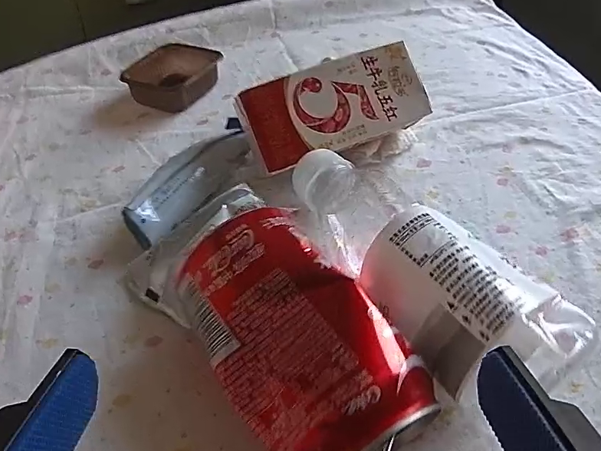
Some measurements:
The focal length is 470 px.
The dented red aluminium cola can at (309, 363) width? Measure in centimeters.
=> ~6.4 centimeters
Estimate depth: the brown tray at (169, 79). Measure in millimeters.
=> ~367 millimeters
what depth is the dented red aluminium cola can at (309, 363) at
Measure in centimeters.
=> ~15.8 centimeters
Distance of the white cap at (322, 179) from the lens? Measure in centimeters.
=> ~25.4 centimeters
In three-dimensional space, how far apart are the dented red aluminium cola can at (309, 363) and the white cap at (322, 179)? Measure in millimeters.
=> ~120 millimeters
